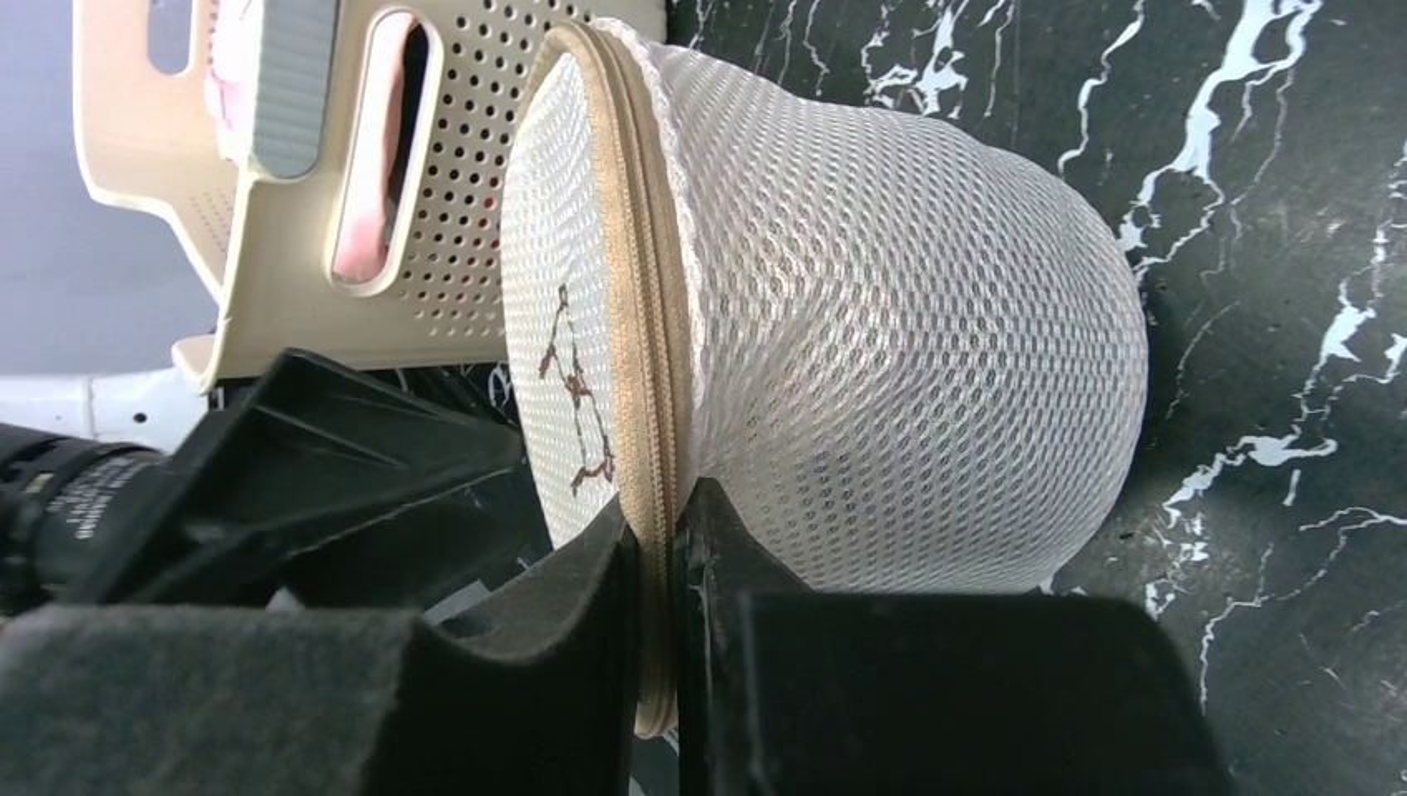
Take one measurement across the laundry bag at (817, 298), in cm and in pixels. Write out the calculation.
Actual span: about 18.0 cm
Edge pixels: (521, 413), (1081, 197)
Span in pixels = sqrt((1081 - 521)^2 + (413 - 197)^2) = 600 px
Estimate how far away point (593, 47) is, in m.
0.14
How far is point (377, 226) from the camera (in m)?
0.31
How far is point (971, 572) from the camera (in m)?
0.19
